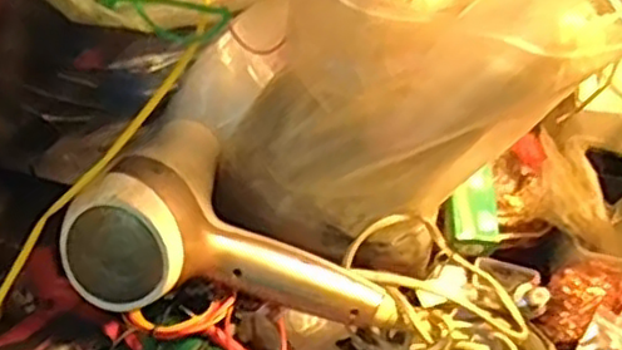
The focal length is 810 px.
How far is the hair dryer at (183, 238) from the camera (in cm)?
53.0
